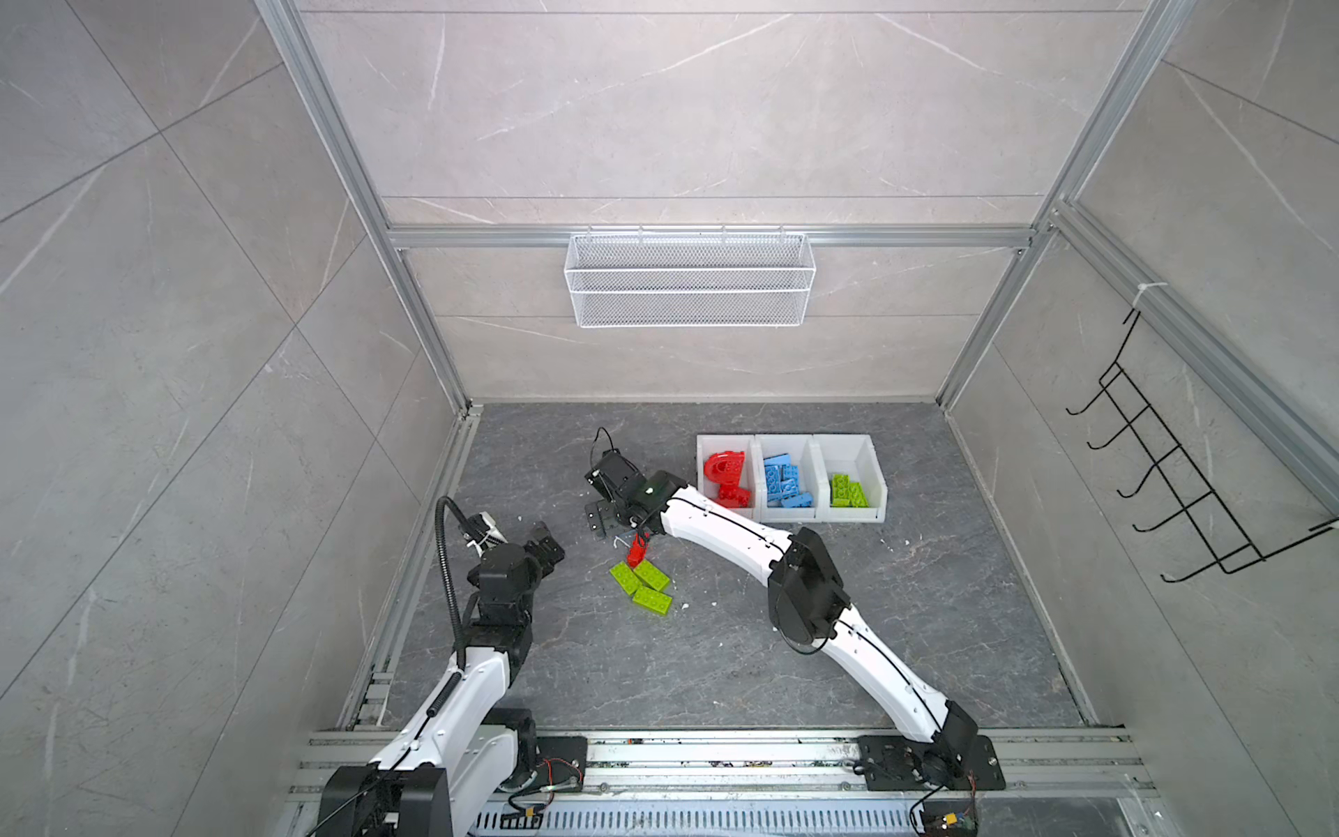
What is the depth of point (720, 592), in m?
0.927
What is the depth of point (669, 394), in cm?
125.5
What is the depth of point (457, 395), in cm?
122.3
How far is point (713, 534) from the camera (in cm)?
67.0
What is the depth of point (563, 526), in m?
1.022
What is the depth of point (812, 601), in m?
0.626
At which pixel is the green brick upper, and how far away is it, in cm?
(645, 570), 93.5 cm
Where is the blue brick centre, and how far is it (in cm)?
(776, 485), 100.5 cm
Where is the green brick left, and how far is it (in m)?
(625, 577), 0.935 m
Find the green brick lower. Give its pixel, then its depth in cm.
(661, 603), 89.6 cm
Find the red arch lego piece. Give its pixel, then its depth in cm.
(724, 467), 104.5 cm
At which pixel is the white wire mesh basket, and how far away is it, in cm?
(764, 286), 89.9 cm
